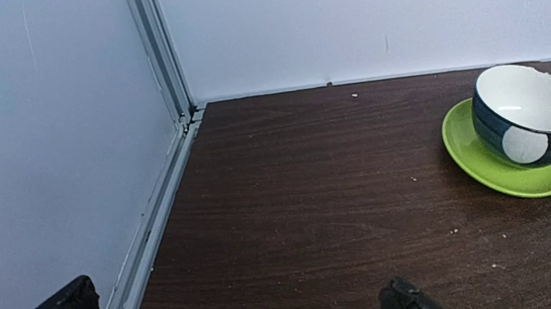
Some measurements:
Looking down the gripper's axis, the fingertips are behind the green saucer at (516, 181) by 0.124 metres.
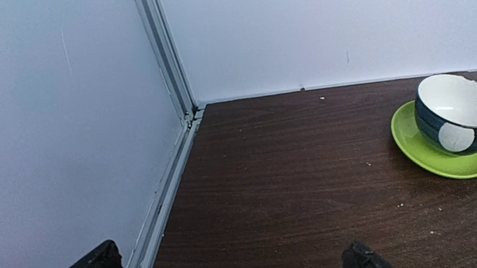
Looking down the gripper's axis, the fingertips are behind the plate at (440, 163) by 0.133 metres.
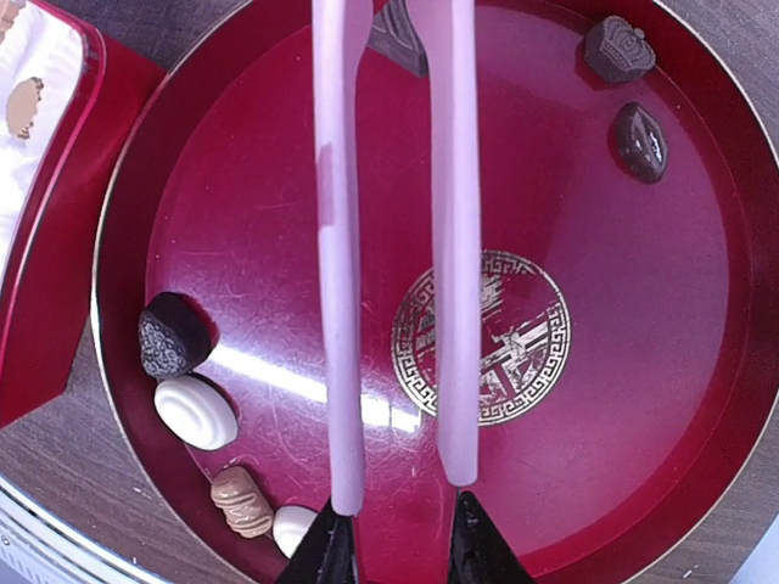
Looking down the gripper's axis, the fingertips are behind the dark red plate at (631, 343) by 0.068 metres.
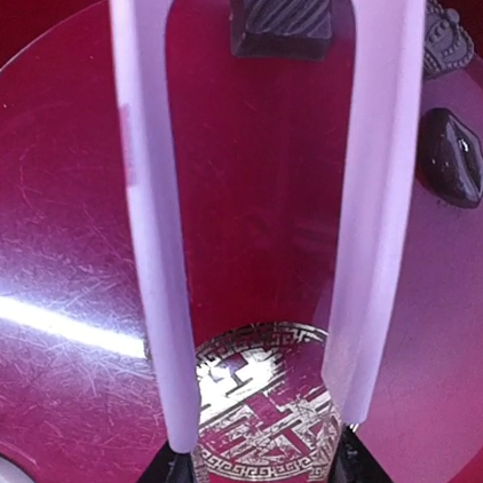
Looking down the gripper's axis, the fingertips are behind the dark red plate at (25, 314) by 0.026 metres.
